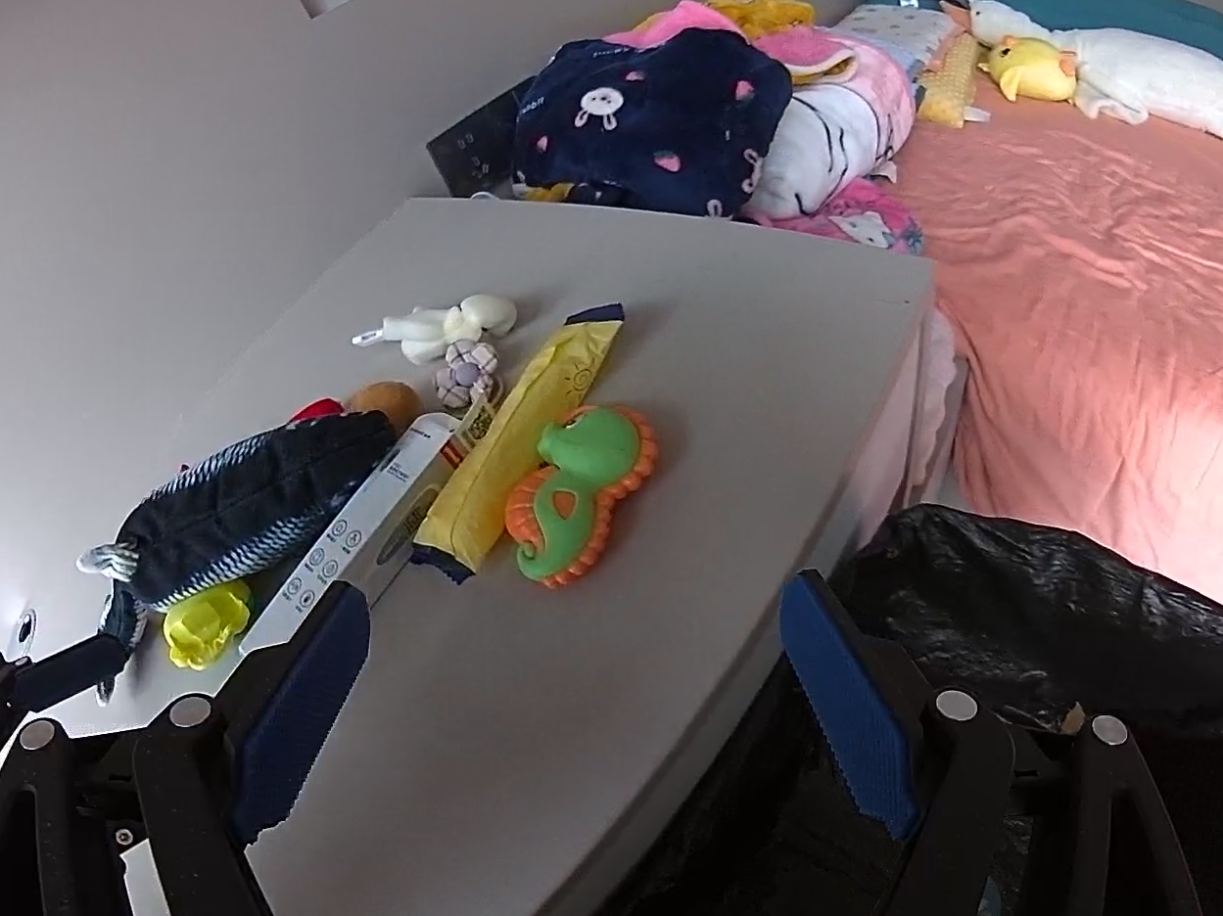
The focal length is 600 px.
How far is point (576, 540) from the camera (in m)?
0.215
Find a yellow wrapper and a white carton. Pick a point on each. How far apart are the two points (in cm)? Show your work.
Yellow wrapper: at (462, 526), depth ≈ 23.5 cm
White carton: at (364, 547), depth ≈ 24.0 cm
Gap in the image plane ≈ 4.5 cm
Depth gap = 24.0 - 23.5 = 0.5 cm
Distance = sqrt(gap in the image plane^2 + depth gap^2) = sqrt(4.5^2 + 0.5^2) = 4.5 cm
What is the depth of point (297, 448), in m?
0.242
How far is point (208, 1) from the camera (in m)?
0.340
